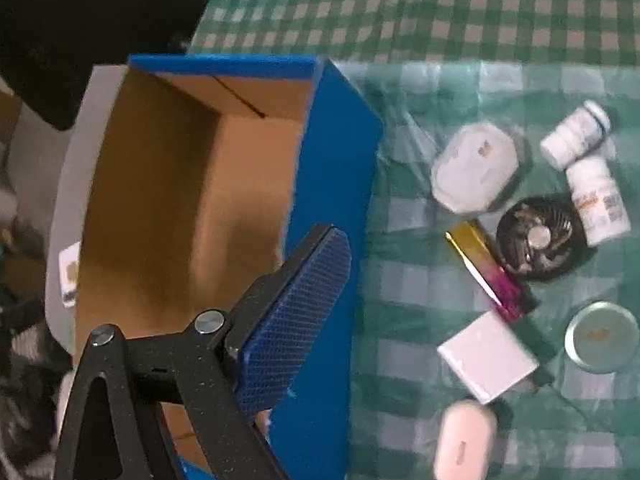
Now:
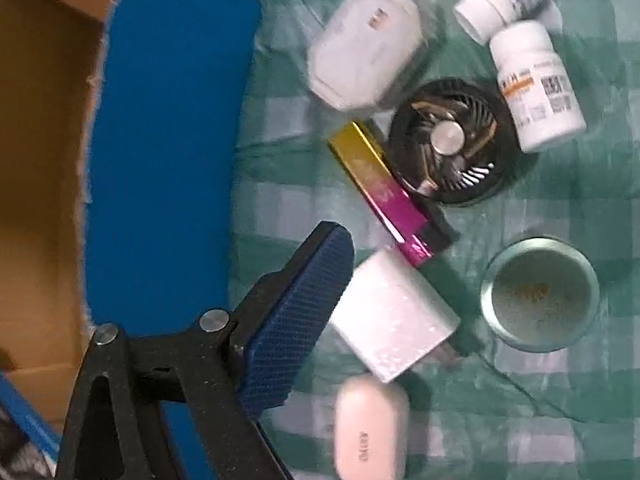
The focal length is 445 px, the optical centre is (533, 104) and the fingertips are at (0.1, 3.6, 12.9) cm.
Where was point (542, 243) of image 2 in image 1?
[602, 305]
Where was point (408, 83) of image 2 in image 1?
[506, 195]
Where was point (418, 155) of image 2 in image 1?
[518, 248]
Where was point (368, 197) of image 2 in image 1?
[476, 274]
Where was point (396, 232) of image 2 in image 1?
[496, 299]
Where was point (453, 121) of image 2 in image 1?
[544, 225]
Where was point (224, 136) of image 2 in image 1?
[354, 224]
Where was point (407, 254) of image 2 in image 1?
[503, 314]
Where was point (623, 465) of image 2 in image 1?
out of view
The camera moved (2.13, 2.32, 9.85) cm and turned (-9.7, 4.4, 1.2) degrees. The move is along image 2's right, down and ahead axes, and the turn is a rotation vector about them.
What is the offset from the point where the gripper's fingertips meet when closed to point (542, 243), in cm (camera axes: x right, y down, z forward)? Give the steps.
Same point in image 1: (602, 305)
Lens distortion: too large to triangulate
Depth by eye ≈ 15.2 cm
Right of the camera ≈ 0.3 cm
Down from the camera ≈ 4.9 cm
From the fingertips = (right, down, depth) − fingertips = (0.3, 4.9, 15.2) − (0.1, 3.6, 12.9) = (0.2, 1.3, 2.3) cm
Would the fingertips close on that exact spot? no
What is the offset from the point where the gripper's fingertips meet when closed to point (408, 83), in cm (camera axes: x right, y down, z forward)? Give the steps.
Same point in image 1: (506, 195)
Lens distortion: small
Without the rotation = (506, 195) rotated by (9.7, -4.4, -1.2) degrees = (473, 120)
Parallax in x = 473 − 408 = 65 px
Pixels from centre = 473 − 533 = -60 px
Depth = (focal length × move right − pixels from centre × move ahead) ÷ parallax = (445 × 2.13 − (-60) × 9.85) ÷ 65 = (947.85 − (-591)) ÷ 65 = 1538.85 ÷ 65 = 23.7 cm
Right of the camera = (x − centre x) × depth ÷ focal length = (408 − 533) × 23.7 ÷ 445 = -6.7 cm
Down from the camera = (y − centre y) × depth ÷ focal length = (83 − 104) × 23.7 ÷ 445 = -1.1 cm
From the fingertips = (right, down, depth) − fingertips = (-6.7, -1.1, 23.7) − (0.1, 3.6, 12.9) = (-6.8, -4.7, 10.8) cm
Would the fingertips close on that exact spot? no
